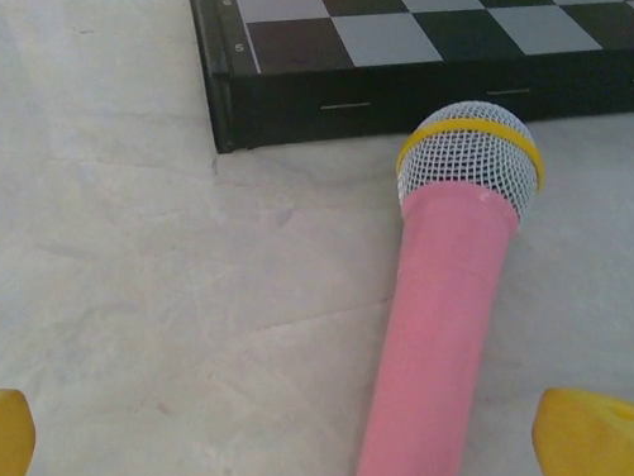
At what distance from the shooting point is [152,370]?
0.160 m

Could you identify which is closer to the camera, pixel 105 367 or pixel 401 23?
pixel 105 367

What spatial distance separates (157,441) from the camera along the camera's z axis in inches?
5.78

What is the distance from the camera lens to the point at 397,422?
134 mm

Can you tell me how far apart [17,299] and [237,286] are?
0.259 feet

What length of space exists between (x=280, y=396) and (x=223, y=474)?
29 mm

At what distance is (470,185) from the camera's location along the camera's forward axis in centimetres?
16.7

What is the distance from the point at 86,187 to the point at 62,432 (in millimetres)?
102

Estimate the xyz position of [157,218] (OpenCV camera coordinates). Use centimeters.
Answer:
(-6.5, -0.8, 19.9)

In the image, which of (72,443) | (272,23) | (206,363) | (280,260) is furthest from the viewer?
(272,23)

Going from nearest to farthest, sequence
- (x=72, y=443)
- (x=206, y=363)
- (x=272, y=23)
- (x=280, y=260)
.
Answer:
1. (x=72, y=443)
2. (x=206, y=363)
3. (x=280, y=260)
4. (x=272, y=23)

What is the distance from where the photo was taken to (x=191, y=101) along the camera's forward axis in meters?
0.246

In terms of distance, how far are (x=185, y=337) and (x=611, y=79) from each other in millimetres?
233

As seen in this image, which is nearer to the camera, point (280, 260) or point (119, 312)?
point (119, 312)

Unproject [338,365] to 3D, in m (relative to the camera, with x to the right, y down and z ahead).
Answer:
(0.007, 0.043, 0.169)

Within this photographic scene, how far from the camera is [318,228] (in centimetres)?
20.4

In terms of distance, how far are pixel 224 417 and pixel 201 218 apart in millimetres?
82

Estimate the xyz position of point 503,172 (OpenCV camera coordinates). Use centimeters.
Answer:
(6.1, -2.2, 16.9)

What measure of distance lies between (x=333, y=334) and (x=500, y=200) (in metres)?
0.072

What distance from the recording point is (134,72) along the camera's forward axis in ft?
0.844

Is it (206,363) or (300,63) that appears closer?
(206,363)

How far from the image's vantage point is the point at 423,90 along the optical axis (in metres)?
0.225

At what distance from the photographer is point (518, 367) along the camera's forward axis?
0.578 feet
